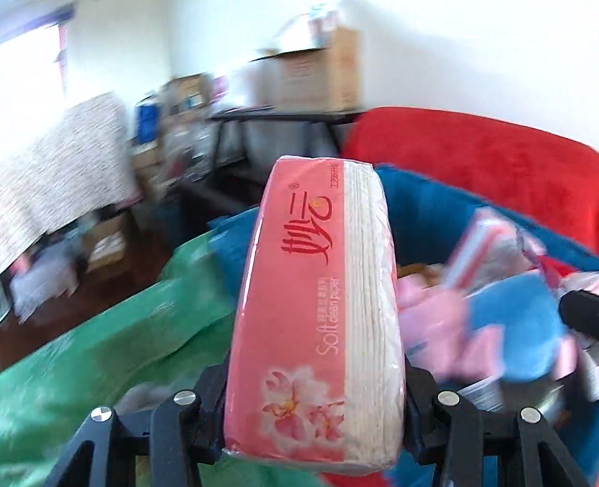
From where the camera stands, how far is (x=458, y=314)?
0.796 feet

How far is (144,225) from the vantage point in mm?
2157

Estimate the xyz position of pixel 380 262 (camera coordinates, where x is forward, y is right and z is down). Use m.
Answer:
(0.100, 0.028, 0.006)

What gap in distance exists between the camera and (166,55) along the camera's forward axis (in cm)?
221.5

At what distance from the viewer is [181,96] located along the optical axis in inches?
71.18

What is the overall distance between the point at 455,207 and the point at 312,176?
479mm

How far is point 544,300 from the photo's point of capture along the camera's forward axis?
0.656 feet

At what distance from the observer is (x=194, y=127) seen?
5.828 feet

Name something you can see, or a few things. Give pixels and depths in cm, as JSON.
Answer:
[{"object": "green cloth", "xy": [90, 374], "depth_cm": 50.8}, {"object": "bin", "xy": [434, 202], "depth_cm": 54.0}, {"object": "pink tissue pack", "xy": [315, 307], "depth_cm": 9.2}]

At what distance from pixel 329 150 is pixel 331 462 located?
1144 mm

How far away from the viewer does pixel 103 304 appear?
147.9 cm

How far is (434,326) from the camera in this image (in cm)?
24.7

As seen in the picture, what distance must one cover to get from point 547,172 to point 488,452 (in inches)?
24.63

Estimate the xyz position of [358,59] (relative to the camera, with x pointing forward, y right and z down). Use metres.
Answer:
(0.927, 0.208, -0.684)

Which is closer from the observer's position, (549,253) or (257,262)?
(257,262)

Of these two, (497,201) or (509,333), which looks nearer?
(509,333)

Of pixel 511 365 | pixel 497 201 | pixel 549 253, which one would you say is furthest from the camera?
pixel 497 201

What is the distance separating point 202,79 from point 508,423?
2316mm
